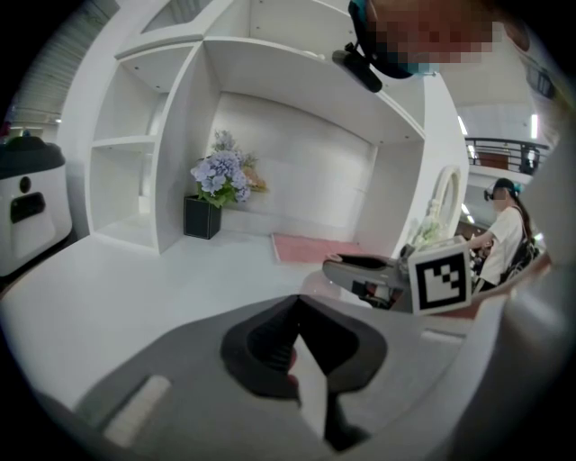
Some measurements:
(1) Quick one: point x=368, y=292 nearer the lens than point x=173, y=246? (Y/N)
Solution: Y
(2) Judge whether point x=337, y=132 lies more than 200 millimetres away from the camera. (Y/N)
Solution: Y
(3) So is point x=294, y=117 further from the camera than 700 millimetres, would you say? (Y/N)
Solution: N
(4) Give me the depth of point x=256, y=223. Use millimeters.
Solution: Roughly 485 millimetres
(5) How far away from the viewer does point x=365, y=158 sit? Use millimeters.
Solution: Roughly 510 millimetres
